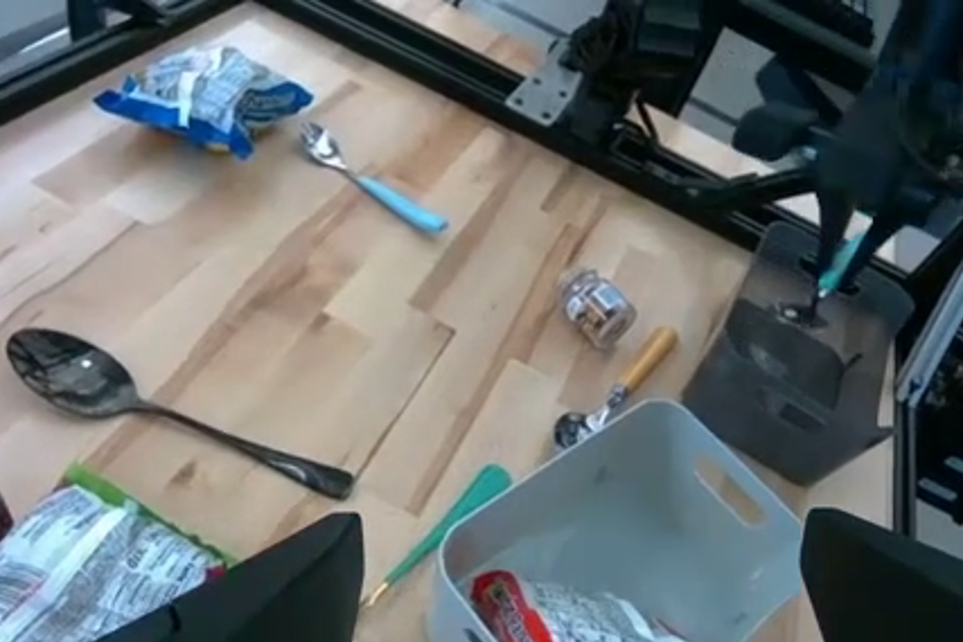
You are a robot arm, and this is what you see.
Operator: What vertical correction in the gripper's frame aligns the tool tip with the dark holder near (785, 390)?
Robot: Down by 4.0in
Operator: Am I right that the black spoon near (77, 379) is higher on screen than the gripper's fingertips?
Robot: Yes
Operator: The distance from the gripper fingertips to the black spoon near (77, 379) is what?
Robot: About 15.2in
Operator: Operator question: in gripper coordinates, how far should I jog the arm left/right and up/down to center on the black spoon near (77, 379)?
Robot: Left by 10.0in, then down by 2.5in
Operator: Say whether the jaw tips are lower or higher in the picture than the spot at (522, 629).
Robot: Higher
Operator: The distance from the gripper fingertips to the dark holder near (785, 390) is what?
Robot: About 16.8in
